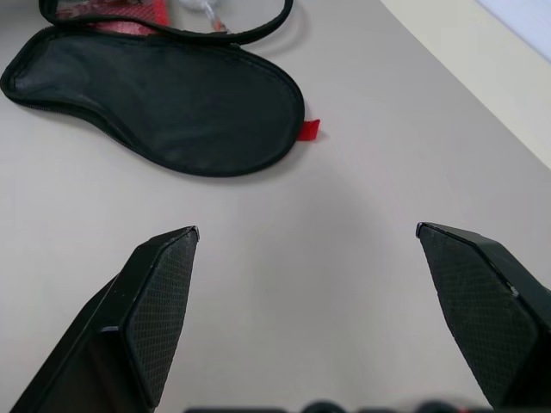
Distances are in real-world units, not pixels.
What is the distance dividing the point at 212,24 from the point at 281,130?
168 mm

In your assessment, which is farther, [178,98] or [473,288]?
[178,98]

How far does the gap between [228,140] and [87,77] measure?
0.472ft

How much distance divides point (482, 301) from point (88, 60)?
0.365 metres

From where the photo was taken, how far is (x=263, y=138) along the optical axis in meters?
0.307

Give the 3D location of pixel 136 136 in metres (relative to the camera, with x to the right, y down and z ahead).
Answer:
(-0.114, -0.059, 0.284)

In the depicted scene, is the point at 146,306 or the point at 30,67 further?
the point at 30,67

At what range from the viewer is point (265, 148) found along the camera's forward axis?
30.2 cm

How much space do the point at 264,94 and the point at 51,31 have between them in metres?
0.221

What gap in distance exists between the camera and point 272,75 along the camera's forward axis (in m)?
0.349

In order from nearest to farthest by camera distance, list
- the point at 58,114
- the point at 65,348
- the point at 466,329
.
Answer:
1. the point at 65,348
2. the point at 466,329
3. the point at 58,114

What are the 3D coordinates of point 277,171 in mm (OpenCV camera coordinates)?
(5, -31, 298)

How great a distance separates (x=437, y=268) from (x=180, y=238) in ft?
0.234

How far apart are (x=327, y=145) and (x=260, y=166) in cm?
7.5

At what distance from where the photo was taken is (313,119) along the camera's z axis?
34.0 cm

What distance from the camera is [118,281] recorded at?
0.222 feet

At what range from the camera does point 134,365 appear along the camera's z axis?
0.203 feet

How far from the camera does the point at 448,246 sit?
0.088 meters

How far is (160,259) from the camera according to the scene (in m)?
0.075

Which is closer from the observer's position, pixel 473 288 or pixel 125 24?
pixel 473 288

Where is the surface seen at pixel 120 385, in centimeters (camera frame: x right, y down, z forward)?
(-2.9, 3.4, 6.3)

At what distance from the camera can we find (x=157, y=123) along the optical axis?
294 mm

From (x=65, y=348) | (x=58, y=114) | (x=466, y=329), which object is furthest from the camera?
(x=58, y=114)
